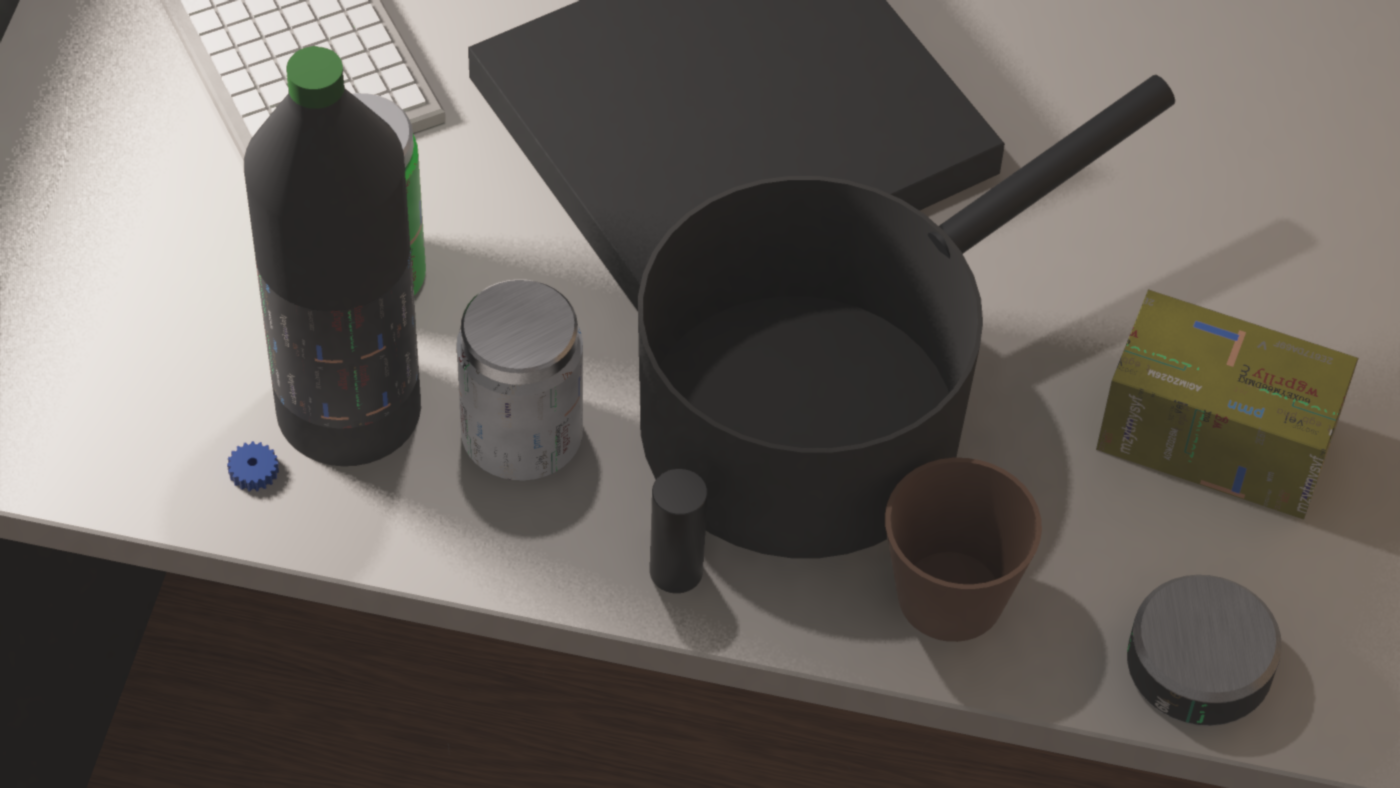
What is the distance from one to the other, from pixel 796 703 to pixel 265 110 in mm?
888

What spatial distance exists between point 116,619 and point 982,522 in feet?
3.383

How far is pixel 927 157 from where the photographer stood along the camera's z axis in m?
2.075

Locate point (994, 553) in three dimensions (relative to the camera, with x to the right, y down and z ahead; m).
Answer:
(0.172, 0.093, 1.920)

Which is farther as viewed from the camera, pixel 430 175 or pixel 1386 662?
pixel 430 175

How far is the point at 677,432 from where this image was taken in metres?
1.888

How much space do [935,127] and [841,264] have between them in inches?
5.27

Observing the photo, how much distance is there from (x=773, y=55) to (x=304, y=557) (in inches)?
18.23

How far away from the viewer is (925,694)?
1885 millimetres

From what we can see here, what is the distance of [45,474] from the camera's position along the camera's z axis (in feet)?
6.413

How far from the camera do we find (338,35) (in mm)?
2141

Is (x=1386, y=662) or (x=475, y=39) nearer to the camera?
(x=1386, y=662)

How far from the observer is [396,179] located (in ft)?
5.878

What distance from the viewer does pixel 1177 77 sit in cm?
216.2

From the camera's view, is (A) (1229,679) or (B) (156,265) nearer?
(A) (1229,679)

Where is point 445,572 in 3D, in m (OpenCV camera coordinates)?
(-0.149, 0.104, 1.923)

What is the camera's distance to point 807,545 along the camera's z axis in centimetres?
192.4
